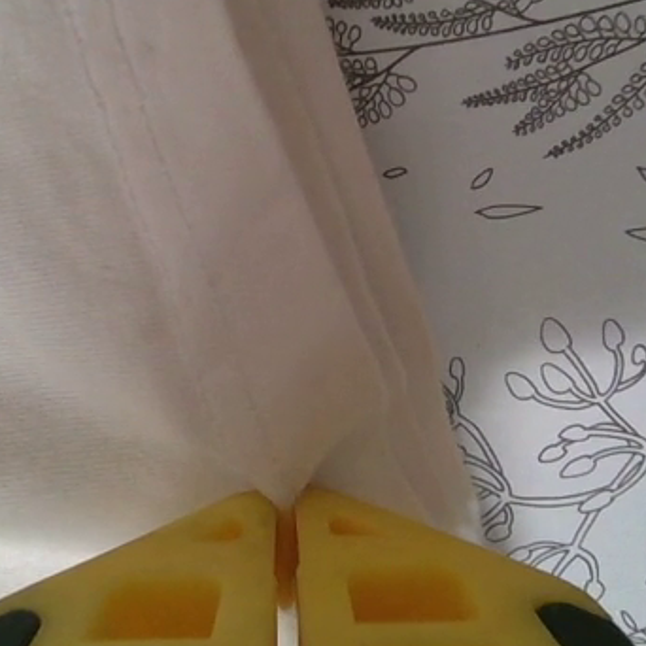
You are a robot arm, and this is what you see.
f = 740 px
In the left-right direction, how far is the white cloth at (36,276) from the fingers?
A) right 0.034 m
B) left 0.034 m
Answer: B)
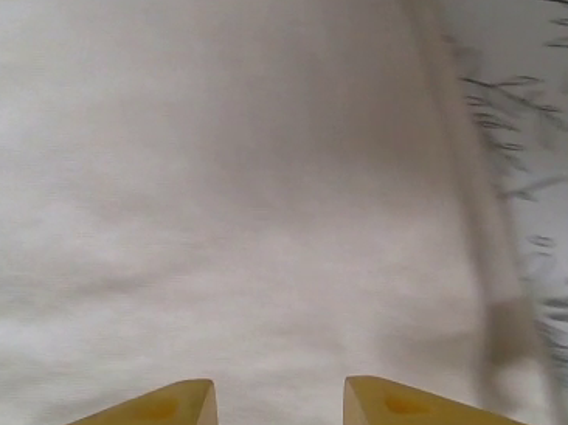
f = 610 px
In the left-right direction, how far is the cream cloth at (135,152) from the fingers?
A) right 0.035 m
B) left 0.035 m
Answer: B)
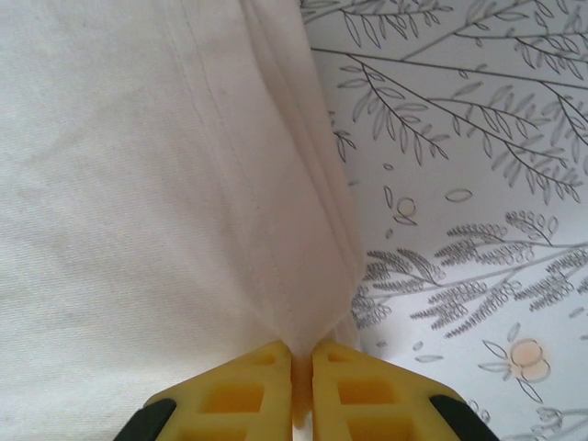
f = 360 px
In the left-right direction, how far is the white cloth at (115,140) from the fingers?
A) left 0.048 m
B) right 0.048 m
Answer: A)
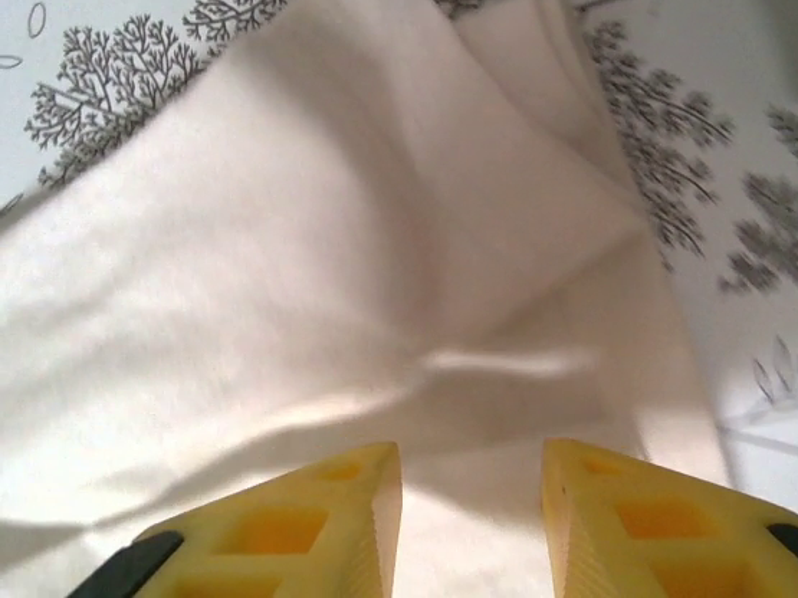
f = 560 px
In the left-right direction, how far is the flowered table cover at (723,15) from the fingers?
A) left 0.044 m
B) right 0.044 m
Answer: B)
